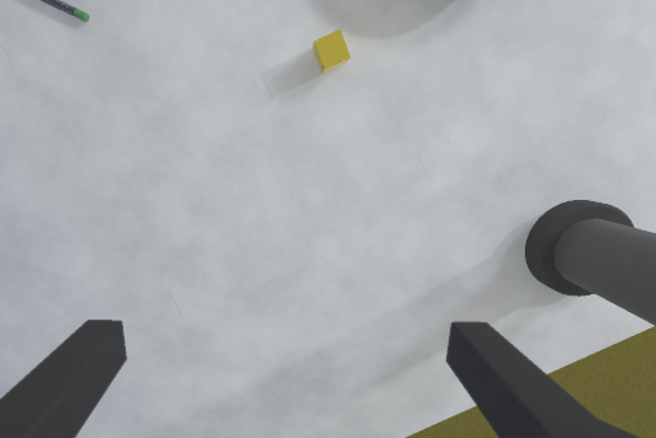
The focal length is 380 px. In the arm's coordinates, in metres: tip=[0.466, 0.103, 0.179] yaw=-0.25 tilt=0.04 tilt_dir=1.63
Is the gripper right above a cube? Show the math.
Cube: pixel (331, 51)
Where the gripper would land: (286, 195)
Gap right in the image ≈ 0.037 m
Gap up in the image ≈ 0.122 m
Image right, in the arm's axes = (cos(yaw), sin(yaw)) = (cos(-0.25), sin(-0.25)) = (0.969, -0.247)
Image up, in the arm's axes = (-sin(yaw), cos(yaw)) = (0.247, 0.969)
Move = gap right · image right + gap up · image up = 0.037 · (0.969, -0.247) + 0.122 · (0.247, 0.969) = (0.066, 0.109) m
Target = tip + move = (0.466, 0.103) + (0.066, 0.109) = (0.532, 0.212) m
Distance to move = √(0.066² + 0.109²) = 0.127 m
Lined up (within 0.02 m)? 0.127 ≥ 0.02, so no
